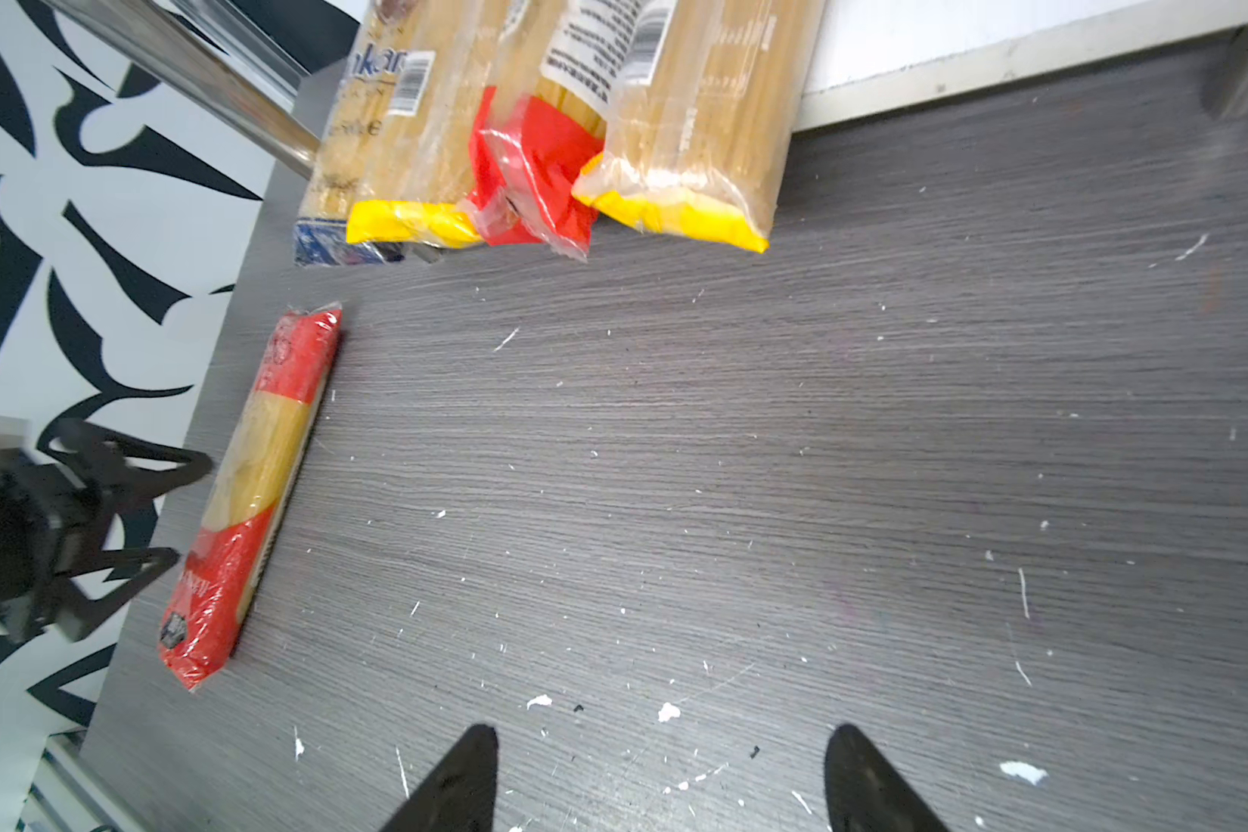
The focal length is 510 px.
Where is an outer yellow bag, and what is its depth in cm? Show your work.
Location: (684, 175)
Opposite edges: (614, 88), (791, 128)
Size in the image = sqrt((791 - 614)^2 + (128 - 88)^2) = 181 px
Actual size: about 7.0 cm
Depth = focal length * actual size / size in the image = 510 * 7.0 / 181 = 19.7 cm
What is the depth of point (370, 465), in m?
0.37
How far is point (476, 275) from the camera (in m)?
0.37
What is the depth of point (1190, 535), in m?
0.17
